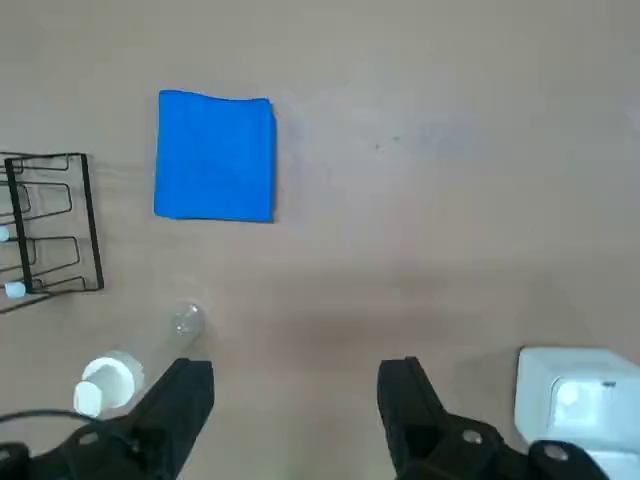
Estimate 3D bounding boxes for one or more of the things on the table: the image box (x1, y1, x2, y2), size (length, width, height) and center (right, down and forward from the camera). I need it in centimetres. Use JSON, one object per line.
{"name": "blue folded cloth", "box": [154, 90, 276, 222], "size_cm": [18.5, 17.9, 4.0], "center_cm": [-15.5, -12.3, 59.6]}

